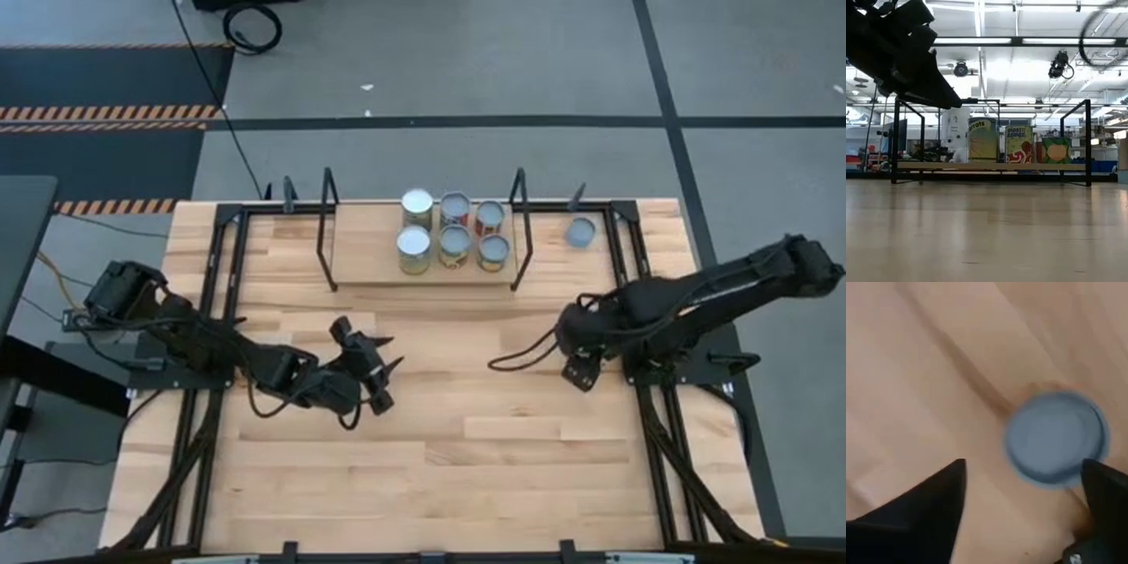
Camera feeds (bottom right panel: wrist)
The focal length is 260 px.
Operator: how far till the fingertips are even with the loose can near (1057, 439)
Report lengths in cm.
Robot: 5.2 centimetres.
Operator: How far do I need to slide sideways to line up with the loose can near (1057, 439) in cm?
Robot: Right 2.3 centimetres.
